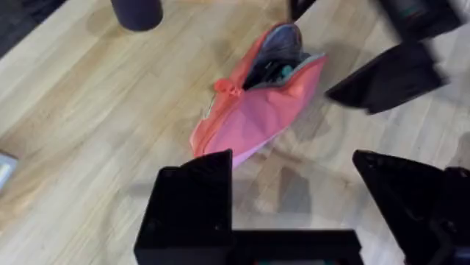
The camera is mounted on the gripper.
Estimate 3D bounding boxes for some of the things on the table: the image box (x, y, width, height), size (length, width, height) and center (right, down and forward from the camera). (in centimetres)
- pink zipper pouch: [190, 24, 136, 142], [22.1, 10.0, 9.2], [3.6, -4.3, 37.1] cm

